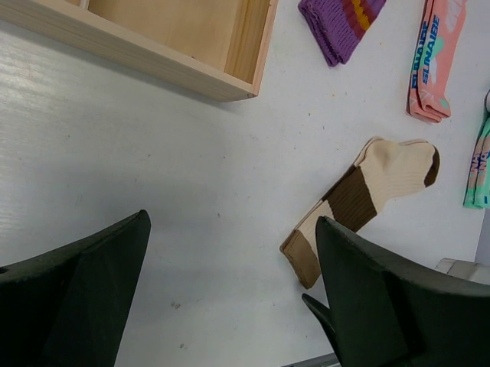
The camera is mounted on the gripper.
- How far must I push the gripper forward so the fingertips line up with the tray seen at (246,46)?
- 5.7 in
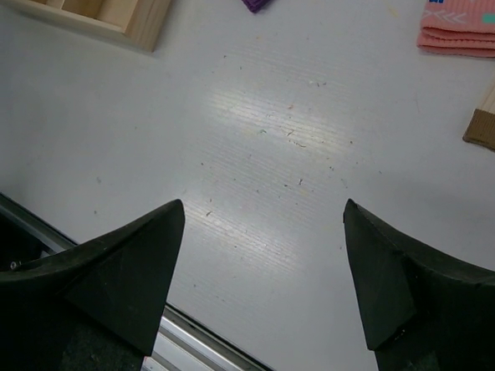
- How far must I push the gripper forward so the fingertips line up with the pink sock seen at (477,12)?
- 7.9 in
